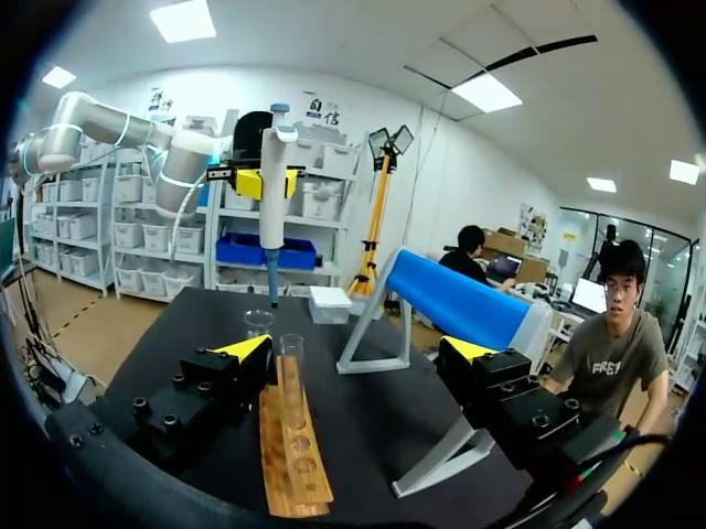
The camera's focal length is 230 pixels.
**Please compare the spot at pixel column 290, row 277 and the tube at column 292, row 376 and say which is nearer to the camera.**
tube at column 292, row 376

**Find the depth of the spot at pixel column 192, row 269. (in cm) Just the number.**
181.8

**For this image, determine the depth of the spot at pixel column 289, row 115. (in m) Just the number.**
2.032

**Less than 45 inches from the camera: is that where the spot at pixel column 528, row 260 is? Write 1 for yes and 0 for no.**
0

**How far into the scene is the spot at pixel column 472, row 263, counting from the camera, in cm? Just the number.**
147.7

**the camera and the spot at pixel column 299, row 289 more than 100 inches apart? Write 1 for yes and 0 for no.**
0

